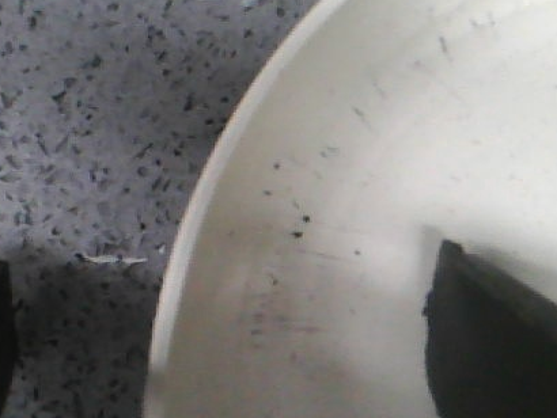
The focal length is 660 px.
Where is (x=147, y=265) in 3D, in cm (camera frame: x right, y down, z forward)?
(-2.6, 1.1, 13.1)

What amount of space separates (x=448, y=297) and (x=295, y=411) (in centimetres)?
4.1

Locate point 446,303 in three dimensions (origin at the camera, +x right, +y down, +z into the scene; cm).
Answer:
(2.6, 1.5, 11.1)

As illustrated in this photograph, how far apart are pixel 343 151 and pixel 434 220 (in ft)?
0.076

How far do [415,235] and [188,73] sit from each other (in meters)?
0.055

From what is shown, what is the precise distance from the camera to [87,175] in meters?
0.130

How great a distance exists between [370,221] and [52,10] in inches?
3.04

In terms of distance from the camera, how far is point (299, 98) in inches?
4.75

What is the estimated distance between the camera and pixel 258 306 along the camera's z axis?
131 millimetres

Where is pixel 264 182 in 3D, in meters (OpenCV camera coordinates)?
(-0.003, -0.005, 0.126)

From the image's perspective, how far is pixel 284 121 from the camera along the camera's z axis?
4.81 inches

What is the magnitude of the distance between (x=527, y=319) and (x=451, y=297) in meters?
0.019

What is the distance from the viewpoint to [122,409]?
129 millimetres

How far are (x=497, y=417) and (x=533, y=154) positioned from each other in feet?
0.200

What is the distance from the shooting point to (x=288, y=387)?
0.132 meters

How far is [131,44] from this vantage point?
13.2 cm

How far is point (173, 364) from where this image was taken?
0.399ft

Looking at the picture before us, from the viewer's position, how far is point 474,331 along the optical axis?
102 millimetres
